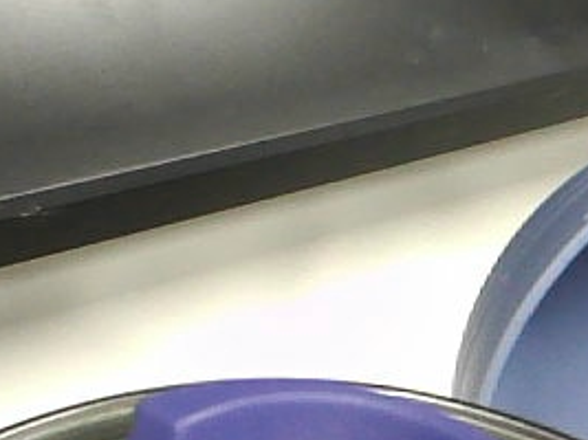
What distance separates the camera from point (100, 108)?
1.118ft

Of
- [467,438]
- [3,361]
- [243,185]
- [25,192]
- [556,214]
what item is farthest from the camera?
[3,361]

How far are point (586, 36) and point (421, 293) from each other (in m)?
0.130

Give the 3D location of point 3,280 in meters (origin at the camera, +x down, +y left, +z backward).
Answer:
(0.021, 0.102, -0.378)

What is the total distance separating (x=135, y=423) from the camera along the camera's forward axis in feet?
0.357

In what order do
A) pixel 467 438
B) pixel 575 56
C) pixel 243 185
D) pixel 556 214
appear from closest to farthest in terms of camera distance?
pixel 467 438 → pixel 556 214 → pixel 243 185 → pixel 575 56

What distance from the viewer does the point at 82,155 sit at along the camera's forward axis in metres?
0.332

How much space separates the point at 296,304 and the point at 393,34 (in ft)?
0.388

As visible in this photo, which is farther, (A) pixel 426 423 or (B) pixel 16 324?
(B) pixel 16 324

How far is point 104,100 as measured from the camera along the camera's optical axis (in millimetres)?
343

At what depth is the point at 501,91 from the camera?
15.96 inches

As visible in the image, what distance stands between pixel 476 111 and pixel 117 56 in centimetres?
13.3

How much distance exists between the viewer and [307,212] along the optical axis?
1.456 feet

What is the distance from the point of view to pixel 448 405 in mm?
172

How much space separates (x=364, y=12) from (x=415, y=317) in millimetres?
149

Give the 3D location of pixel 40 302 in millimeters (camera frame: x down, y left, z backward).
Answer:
(30, 91, -386)

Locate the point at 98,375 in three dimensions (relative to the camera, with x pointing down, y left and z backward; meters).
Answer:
(0.058, 0.074, -0.403)

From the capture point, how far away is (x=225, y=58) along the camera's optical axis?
369 millimetres

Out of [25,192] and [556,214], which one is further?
[25,192]

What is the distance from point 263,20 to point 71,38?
71 mm

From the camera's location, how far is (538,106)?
0.416 m

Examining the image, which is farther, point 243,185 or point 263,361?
point 263,361

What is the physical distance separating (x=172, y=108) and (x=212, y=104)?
0.047 ft
